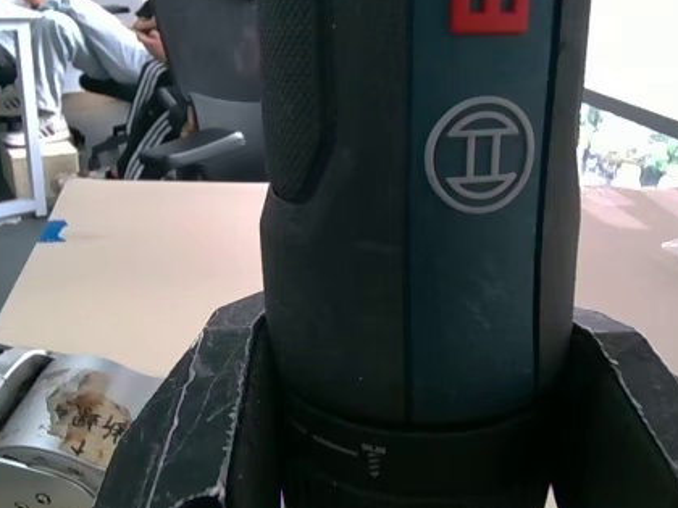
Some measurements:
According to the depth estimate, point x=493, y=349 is 7 cm from the camera.
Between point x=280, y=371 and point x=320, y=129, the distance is 3 cm.
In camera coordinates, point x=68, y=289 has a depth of 45 cm.
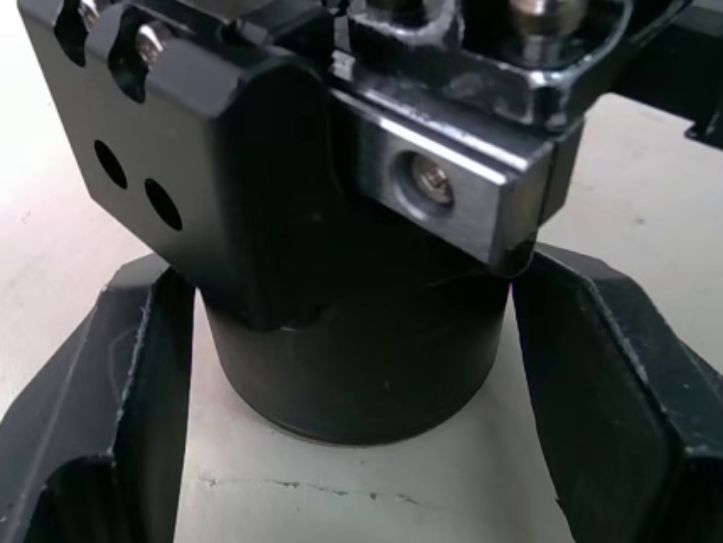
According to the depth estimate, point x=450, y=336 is 8 cm from the camera.
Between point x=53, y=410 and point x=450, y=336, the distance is 5 cm.
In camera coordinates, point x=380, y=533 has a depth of 9 cm.
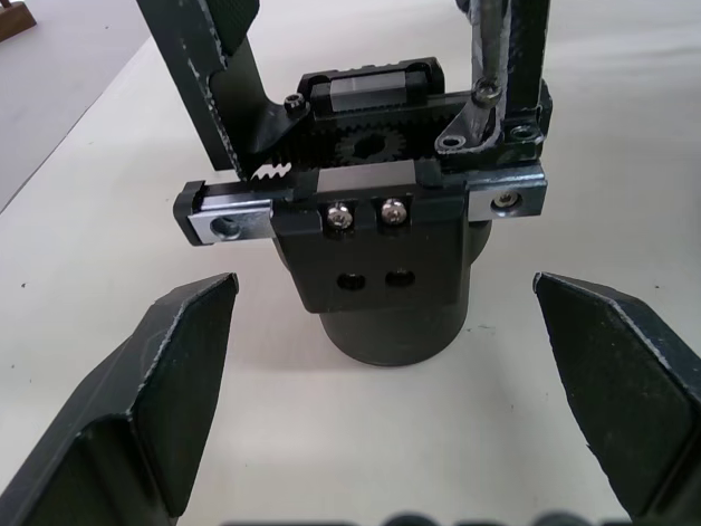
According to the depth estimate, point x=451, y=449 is 11 cm from the camera.
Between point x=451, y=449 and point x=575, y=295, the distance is 5 cm.
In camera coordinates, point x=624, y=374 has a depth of 7 cm.
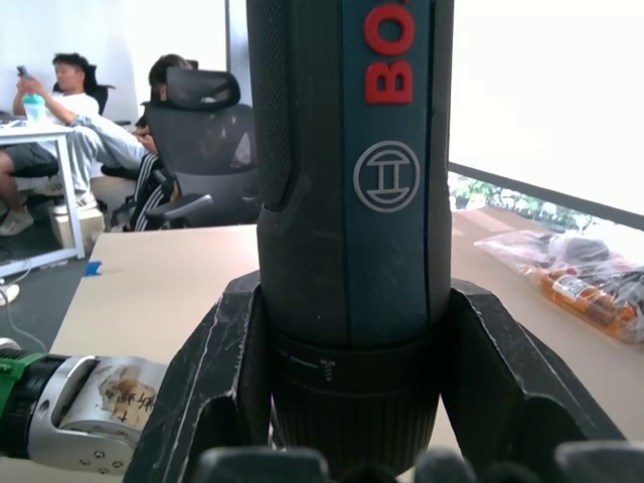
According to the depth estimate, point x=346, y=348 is 7 cm from the camera.
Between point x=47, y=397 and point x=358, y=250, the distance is 22 cm.
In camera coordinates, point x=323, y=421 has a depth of 8 cm.
